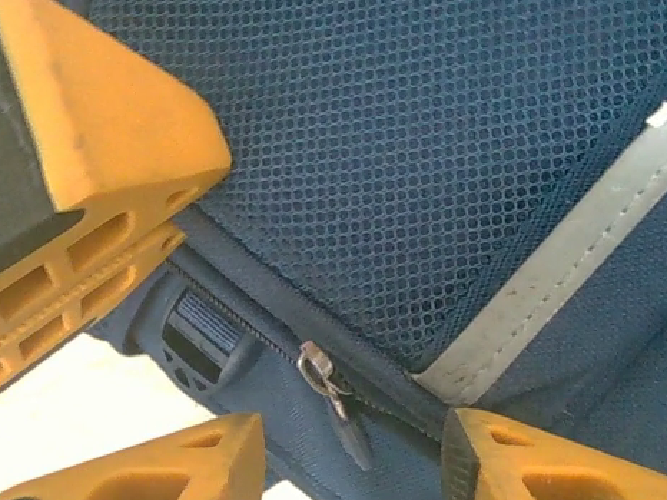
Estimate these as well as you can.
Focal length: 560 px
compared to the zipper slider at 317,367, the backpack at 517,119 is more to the right in this shot.
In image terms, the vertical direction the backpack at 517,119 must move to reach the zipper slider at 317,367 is down.
